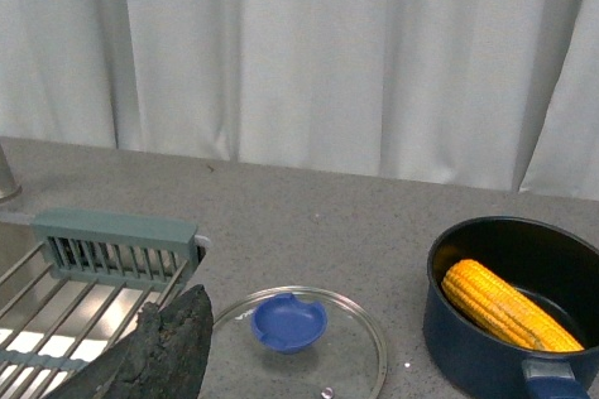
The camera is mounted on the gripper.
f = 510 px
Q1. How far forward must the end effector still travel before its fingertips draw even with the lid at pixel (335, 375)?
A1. Around 9 inches forward.

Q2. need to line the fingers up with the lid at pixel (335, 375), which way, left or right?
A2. From what I can see, left.

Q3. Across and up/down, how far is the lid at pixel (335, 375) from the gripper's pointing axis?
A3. The gripper should go 2 inches left and 11 inches down.

